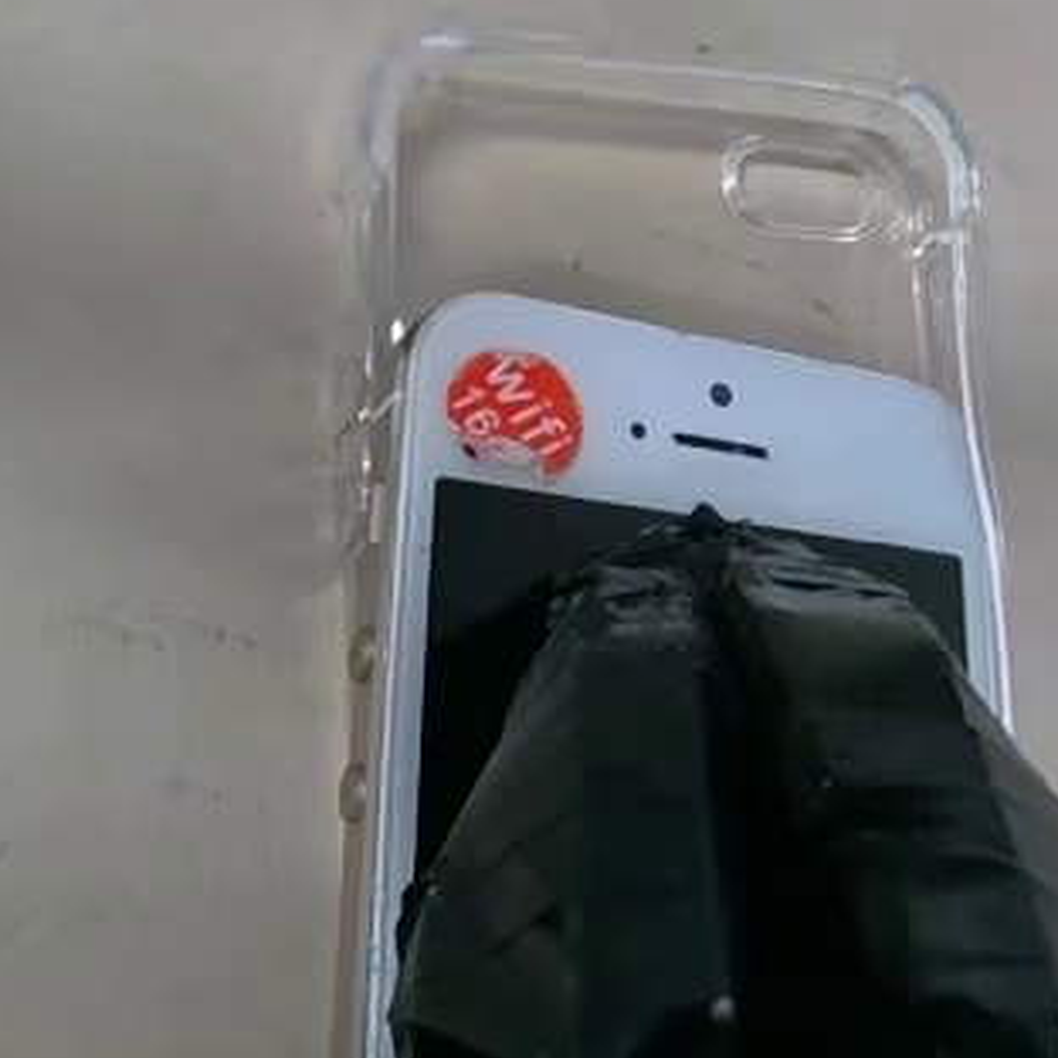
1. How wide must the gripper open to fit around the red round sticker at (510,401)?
1.1 centimetres
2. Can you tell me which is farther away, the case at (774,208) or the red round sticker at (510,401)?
the case
